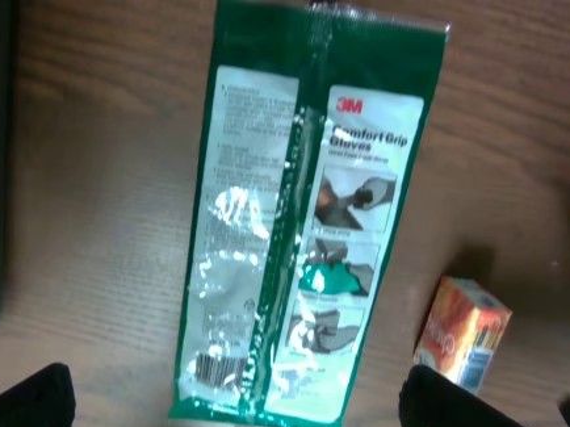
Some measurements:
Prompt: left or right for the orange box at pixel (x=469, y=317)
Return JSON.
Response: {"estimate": "right"}

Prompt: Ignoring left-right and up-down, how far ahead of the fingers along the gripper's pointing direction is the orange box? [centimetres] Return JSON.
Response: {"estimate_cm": 14.2}

